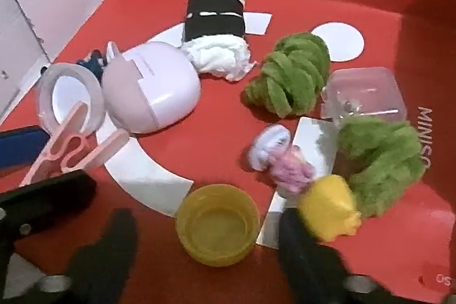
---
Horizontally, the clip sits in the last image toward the left.
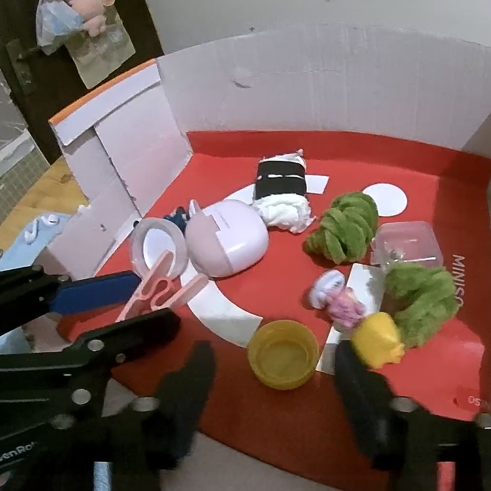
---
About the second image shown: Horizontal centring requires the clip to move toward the right.
